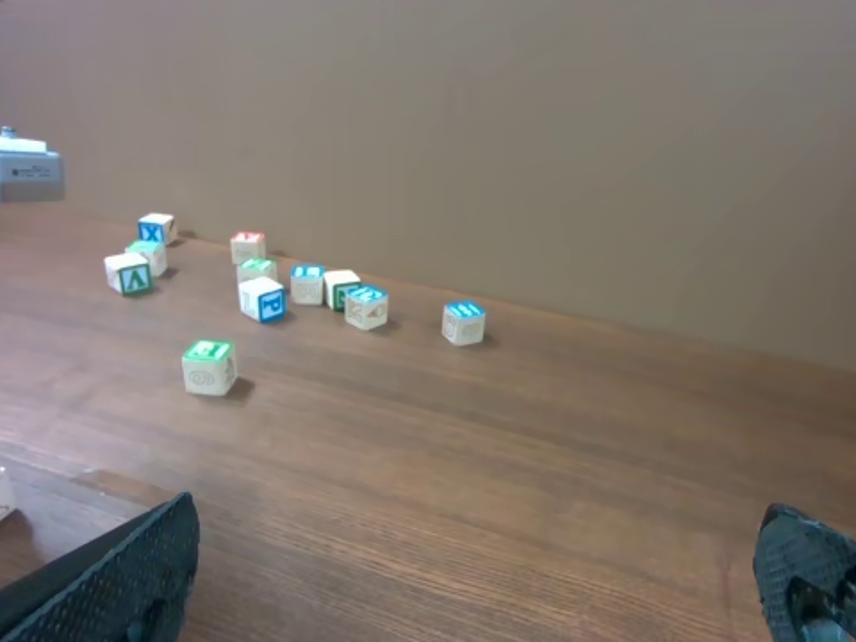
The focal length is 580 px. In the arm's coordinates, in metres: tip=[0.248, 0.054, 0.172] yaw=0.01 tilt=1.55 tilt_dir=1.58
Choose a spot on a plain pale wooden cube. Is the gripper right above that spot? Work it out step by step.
Plain pale wooden cube: pixel (207, 359)
Where the gripper would land: below the image
Gap right in the image: about -0.183 m
Gap up in the image: about 0.299 m
Image right, in the arm's axes = (cos(yaw), sin(yaw)) = (cos(0.01), sin(0.01)) = (1.000, 0.010)
Image up, in the arm's axes = (-sin(yaw), cos(yaw)) = (-0.010, 1.000)
Move = gap right * image right + gap up * image up = -0.183 * (1.000, 0.010) + 0.299 * (-0.010, 1.000) = (-0.186, 0.297) m
Goal = tip + move = (0.248, 0.054) + (-0.186, 0.297) = (0.062, 0.351) m
Length of the move = sqrt((-0.186)^2 + 0.297^2) = 0.350 m
Lined up (within 0.02 m)? 0.350 >= 0.02, so no
